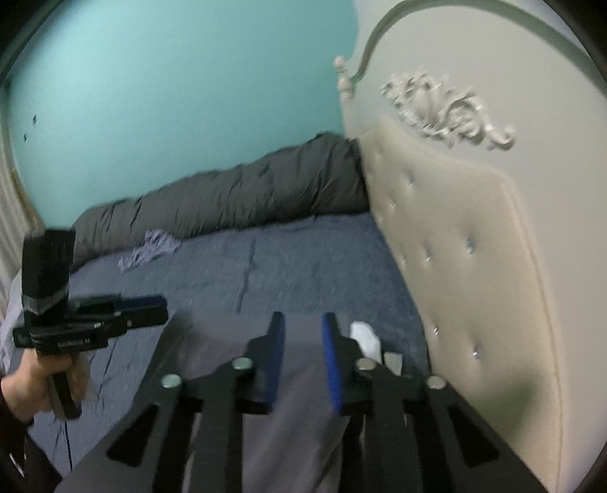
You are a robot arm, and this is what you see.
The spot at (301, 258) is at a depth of 67 centimeters.
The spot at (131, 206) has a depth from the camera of 96 centimeters.
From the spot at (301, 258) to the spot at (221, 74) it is 90 centimeters.
